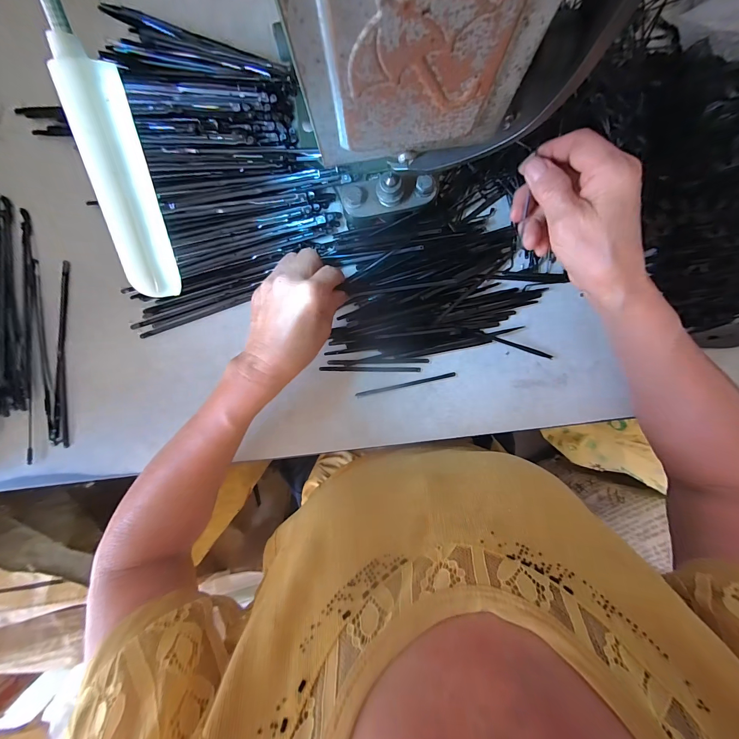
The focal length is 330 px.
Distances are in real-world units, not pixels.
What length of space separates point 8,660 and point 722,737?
785mm

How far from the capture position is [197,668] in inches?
7.93

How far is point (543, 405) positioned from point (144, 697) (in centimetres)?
35.9

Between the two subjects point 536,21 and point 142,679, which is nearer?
point 536,21

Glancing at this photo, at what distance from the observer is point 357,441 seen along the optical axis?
1.086 ft

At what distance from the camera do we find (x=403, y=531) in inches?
8.93

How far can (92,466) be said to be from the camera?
34.1 centimetres

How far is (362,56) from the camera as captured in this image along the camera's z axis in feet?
0.363

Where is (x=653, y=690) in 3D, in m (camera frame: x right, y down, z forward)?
(0.130, 0.147, 0.151)

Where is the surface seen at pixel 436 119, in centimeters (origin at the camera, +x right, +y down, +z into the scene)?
(3.0, -11.1, 14.6)

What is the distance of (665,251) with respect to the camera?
30.0cm

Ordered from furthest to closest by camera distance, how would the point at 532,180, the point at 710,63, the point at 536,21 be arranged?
the point at 710,63 → the point at 532,180 → the point at 536,21

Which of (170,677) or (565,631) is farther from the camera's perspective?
(170,677)

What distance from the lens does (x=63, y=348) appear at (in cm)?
34.0

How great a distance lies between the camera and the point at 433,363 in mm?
323

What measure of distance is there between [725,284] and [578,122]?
196 millimetres

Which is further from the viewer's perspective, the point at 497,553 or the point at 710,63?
the point at 710,63

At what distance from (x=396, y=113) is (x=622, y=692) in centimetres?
27.3

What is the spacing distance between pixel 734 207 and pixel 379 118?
34.5cm

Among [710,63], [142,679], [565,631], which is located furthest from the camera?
[710,63]

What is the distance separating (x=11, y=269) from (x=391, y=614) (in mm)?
466

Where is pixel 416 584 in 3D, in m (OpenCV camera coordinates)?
(0.028, 0.127, 0.194)

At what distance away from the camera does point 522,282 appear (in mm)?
317
